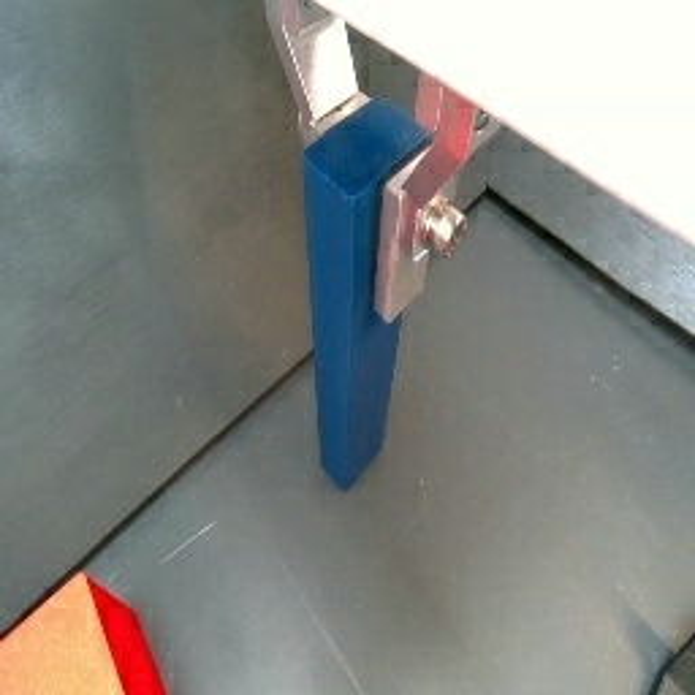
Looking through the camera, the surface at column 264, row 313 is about 0.25 m away.
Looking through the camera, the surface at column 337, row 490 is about 0.23 m away.
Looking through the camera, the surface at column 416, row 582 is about 0.21 m away.
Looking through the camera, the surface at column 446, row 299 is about 0.29 m away.
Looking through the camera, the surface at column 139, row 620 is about 0.20 m away.
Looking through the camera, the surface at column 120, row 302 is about 0.21 m away.
